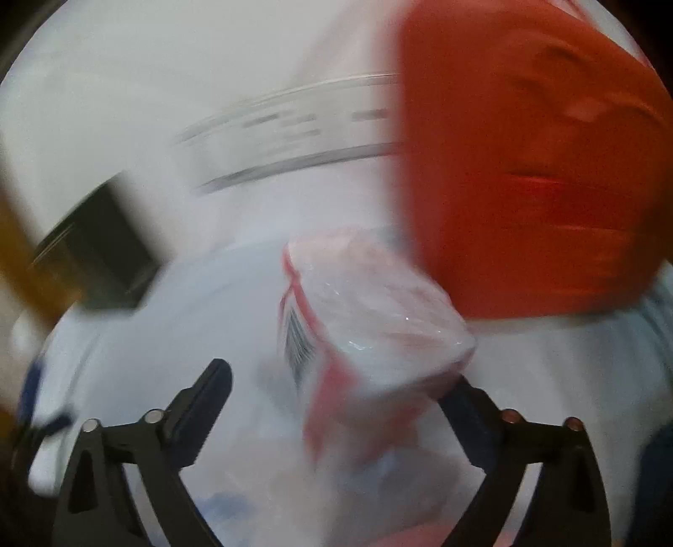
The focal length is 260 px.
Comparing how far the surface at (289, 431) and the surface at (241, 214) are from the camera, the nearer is the surface at (289, 431).
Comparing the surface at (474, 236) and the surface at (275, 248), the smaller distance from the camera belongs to the surface at (474, 236).
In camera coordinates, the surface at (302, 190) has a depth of 27.4 cm.
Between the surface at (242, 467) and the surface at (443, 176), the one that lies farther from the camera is the surface at (242, 467).
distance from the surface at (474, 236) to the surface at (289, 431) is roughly 16.9 cm
